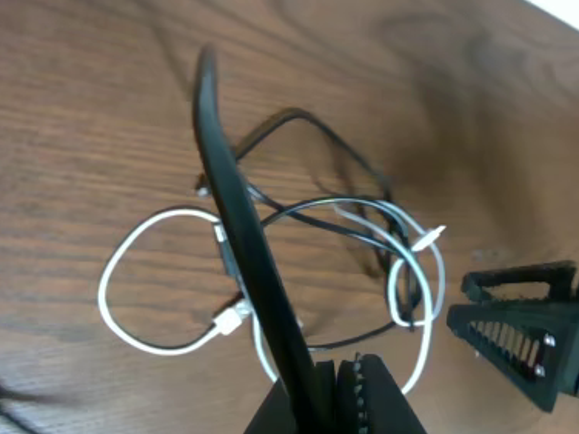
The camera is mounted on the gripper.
Measured in 3D, the distance from the surface at <65, 194> to the surface at <45, 230> is 2.3 cm.
The distance from the camera to the surface at <532, 134> exceeds that to the surface at <410, 45> by 12.3 cm.
Straight-line distance, the surface at <307, 302> to the surface at <532, 134>: 37.7 cm.
The actual distance between the surface at <410, 45> and the surface at <358, 330> is close to 26.7 cm.
From the viewpoint of this photo, the surface at <307, 302> is 39.7 cm away.
Of the two, the surface at <45, 230> and the surface at <358, 330>, the farther is the surface at <358, 330>.
From the lens, the surface at <65, 194> is about 30.1 cm away.
Relative to the camera, the surface at <558, 285> sits at a depth of 32.9 cm.
